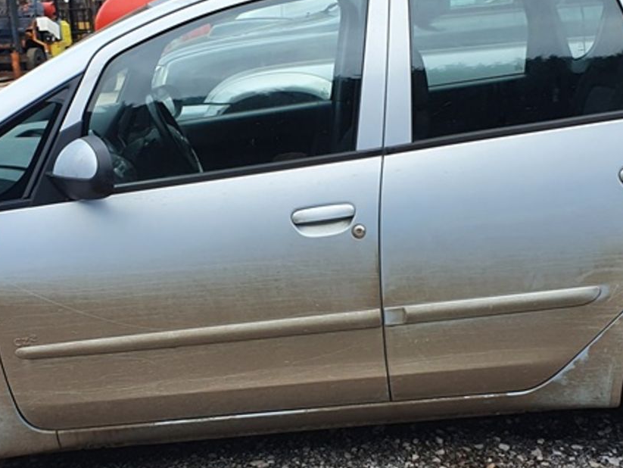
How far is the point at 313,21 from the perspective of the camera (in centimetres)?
376

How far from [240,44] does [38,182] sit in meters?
0.78

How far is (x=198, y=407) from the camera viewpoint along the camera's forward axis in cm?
372

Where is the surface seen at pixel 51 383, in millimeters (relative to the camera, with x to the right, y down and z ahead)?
(-837, 483, 3684)

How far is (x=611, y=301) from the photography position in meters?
3.61

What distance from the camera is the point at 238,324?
3602 millimetres

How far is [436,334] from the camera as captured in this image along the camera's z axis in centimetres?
363

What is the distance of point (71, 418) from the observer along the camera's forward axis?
3741mm

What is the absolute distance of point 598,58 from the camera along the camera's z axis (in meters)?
3.65

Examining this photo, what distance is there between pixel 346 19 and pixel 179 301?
3.43 ft

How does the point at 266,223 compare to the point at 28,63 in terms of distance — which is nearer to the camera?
the point at 266,223

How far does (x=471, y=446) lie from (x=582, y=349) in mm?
622

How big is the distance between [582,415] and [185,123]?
1847 mm

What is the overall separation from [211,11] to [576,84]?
120 centimetres

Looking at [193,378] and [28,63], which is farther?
[28,63]

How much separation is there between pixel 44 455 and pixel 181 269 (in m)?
1.17

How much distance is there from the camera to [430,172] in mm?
3566

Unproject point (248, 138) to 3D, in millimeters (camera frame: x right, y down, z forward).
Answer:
(-196, -298, 3640)

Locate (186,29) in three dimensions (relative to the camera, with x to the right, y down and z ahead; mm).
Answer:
(-404, -658, 3786)

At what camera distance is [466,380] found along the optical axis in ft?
12.2
